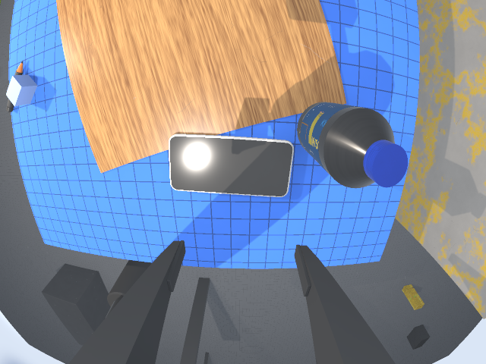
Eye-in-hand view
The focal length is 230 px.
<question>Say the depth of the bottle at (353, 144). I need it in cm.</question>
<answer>15.3</answer>
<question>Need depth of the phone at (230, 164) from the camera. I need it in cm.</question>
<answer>27.8</answer>
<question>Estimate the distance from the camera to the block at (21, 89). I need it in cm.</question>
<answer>21.3</answer>
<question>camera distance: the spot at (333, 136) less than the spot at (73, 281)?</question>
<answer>Yes.</answer>
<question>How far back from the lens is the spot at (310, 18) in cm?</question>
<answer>21.9</answer>
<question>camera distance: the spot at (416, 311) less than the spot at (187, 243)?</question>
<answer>No.</answer>
